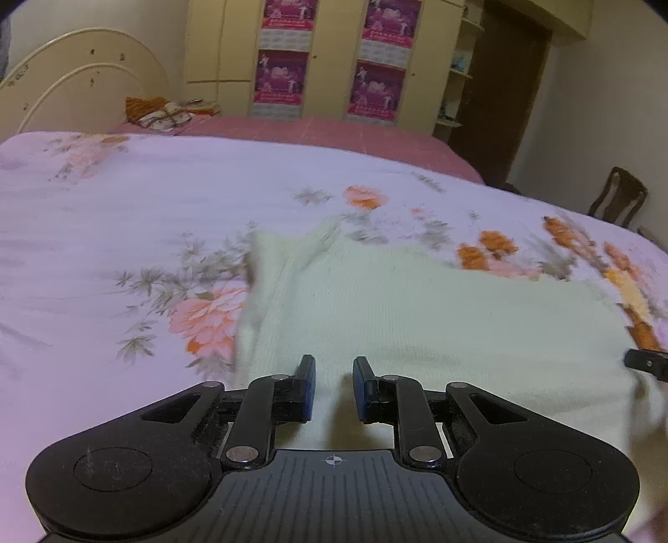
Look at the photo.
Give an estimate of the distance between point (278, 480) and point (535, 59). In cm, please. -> About 371.1 cm, straight-line.
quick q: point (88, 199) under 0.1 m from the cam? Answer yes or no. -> No.
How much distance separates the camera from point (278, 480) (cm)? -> Around 5.3 cm.
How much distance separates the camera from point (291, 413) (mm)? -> Roughly 97 mm from the viewpoint.
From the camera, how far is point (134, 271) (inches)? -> It's 8.4 in away.
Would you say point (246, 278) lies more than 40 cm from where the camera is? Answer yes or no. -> No.
